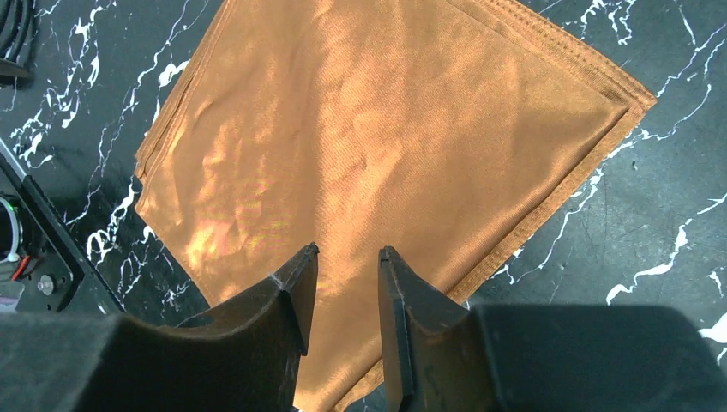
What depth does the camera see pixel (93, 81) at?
Its depth is about 316 mm.
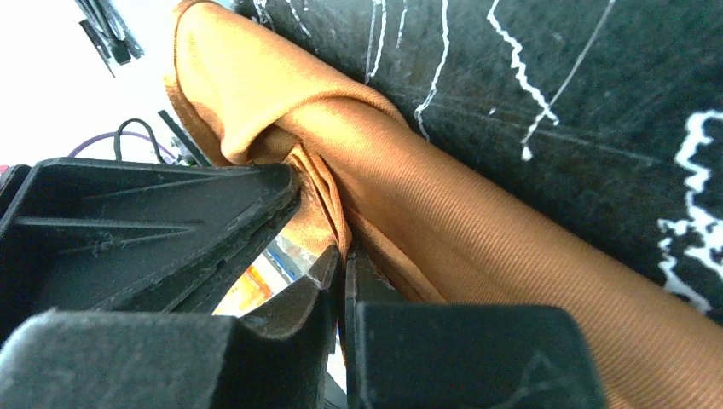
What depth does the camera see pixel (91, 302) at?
Its depth is about 100 mm.
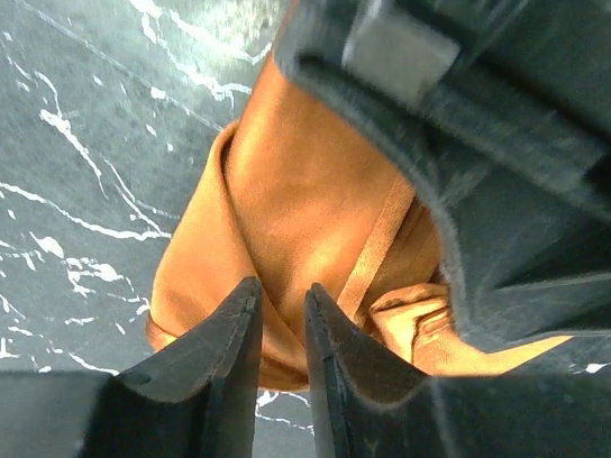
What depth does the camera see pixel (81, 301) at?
Its depth is about 182 mm.
